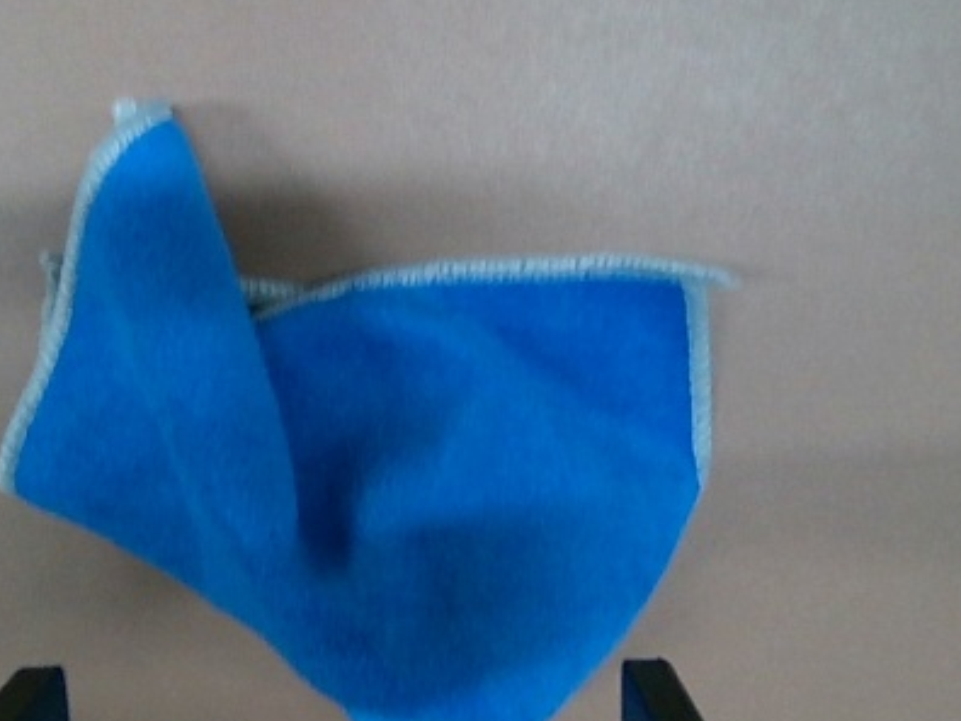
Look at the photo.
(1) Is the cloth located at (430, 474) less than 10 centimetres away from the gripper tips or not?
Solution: Yes.
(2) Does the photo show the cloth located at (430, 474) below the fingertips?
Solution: No.
